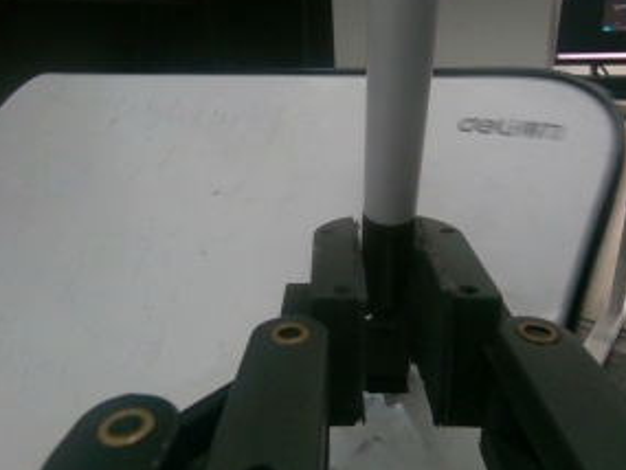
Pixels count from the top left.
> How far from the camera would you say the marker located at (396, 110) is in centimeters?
The marker located at (396, 110) lies at roughly 7.9 cm from the camera.
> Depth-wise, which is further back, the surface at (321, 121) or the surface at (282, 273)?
Given the surface at (321, 121) and the surface at (282, 273), the farther one from the lens is the surface at (321, 121).
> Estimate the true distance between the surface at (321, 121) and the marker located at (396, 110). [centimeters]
The vector from the surface at (321, 121) to the marker located at (396, 110) has a length of 10.2 cm.
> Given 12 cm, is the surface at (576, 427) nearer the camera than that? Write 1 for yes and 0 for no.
1
